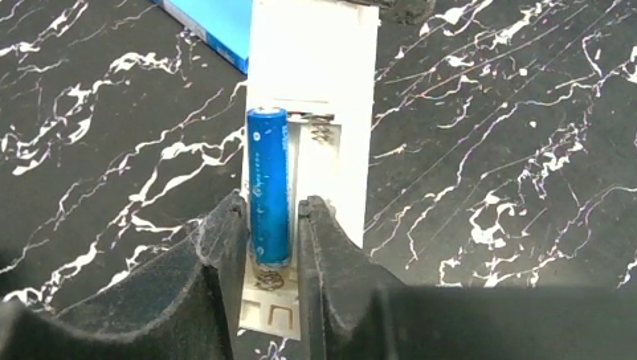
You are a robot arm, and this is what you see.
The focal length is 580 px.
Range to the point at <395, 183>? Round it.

~45 cm

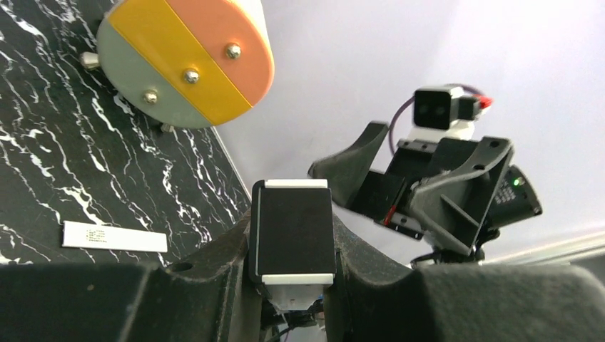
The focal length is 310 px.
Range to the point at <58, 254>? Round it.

~32 cm

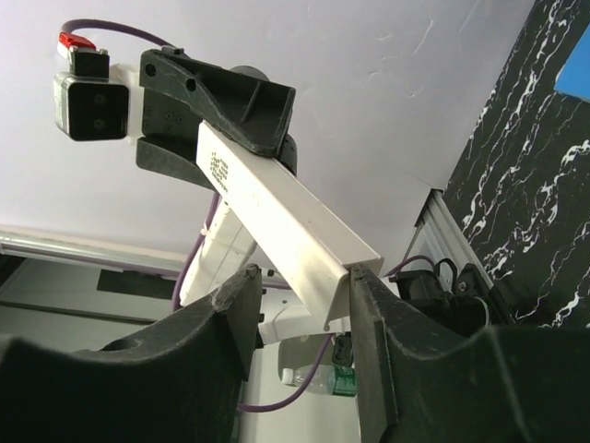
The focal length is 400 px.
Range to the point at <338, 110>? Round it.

~71 cm

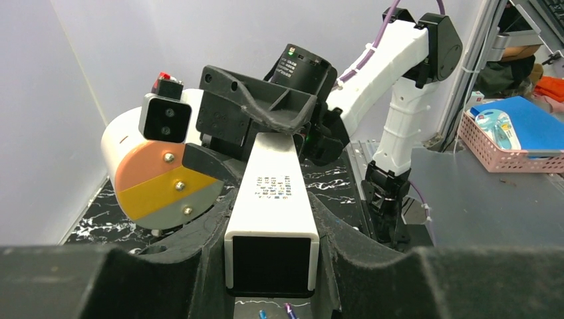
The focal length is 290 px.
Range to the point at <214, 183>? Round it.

~67 cm

